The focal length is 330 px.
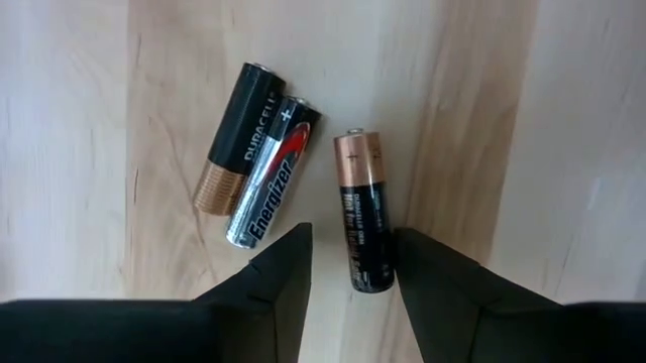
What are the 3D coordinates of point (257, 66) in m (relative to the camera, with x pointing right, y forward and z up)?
(-0.017, 0.083, 0.030)

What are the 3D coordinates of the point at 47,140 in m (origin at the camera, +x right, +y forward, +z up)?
(-0.086, 0.100, 0.014)

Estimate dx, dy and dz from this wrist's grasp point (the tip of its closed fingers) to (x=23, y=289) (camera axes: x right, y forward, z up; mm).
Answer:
(-113, 1, -17)

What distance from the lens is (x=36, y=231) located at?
0.11 m

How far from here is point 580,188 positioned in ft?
0.27

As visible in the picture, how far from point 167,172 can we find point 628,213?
12.5 centimetres

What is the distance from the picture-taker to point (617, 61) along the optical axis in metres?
0.08

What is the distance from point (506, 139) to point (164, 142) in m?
0.10

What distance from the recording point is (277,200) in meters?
0.09

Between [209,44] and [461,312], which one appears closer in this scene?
[461,312]

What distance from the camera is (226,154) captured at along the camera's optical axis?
88 millimetres

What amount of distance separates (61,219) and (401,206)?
0.353 feet

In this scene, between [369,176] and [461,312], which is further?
[369,176]

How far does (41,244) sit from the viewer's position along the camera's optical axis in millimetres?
107

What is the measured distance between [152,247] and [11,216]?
4.9 centimetres

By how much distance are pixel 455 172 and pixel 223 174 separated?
0.06 metres

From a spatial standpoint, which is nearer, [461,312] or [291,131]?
[461,312]

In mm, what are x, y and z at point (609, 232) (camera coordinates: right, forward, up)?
(72, 82, -12)

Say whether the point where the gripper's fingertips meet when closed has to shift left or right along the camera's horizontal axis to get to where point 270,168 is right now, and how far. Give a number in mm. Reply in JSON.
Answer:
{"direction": "left", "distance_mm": 25}

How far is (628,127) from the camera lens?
0.255ft

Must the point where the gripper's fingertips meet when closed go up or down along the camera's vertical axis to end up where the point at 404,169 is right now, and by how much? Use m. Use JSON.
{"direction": "up", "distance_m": 0.023}

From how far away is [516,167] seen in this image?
0.273 feet

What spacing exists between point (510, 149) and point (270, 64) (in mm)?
67

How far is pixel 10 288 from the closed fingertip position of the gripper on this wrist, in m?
0.12

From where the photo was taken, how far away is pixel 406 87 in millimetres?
84
